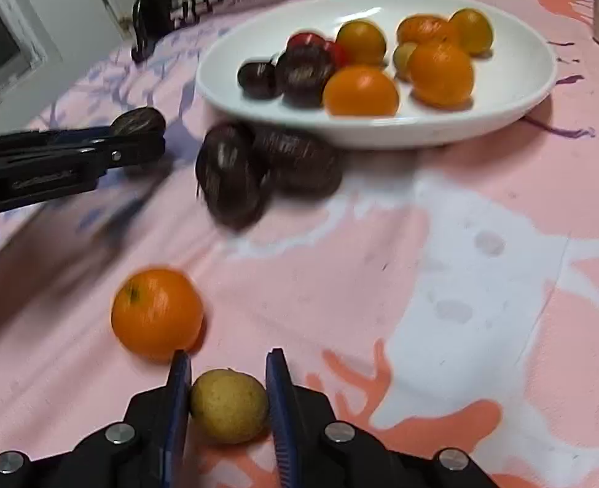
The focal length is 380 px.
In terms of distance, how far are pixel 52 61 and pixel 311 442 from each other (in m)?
1.470

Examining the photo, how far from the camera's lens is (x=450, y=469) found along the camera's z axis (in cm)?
6.7

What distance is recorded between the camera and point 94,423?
0.124m

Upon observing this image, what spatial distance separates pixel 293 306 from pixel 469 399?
0.247 feet

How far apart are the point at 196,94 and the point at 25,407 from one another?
26.7cm

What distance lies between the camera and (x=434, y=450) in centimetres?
10.0

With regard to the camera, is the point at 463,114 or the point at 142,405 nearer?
the point at 142,405

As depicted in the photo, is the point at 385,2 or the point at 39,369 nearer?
the point at 39,369

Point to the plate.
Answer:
(520, 92)

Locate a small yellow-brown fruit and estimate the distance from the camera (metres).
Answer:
(229, 406), 0.101 metres

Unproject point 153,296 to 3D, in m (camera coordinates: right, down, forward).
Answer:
(-0.054, 0.020, 0.132)

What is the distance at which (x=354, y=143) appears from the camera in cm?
17.5

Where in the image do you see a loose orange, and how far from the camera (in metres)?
[157, 314], 0.129 metres

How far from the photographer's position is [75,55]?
3.570 feet

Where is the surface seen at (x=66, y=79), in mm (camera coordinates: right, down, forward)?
(-816, -626, 1094)

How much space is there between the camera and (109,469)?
0.058 metres

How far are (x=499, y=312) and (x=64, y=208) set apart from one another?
274mm

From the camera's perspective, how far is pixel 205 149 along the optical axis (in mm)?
170

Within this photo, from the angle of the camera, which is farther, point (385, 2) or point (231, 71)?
point (385, 2)

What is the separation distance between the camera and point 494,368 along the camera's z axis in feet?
0.366
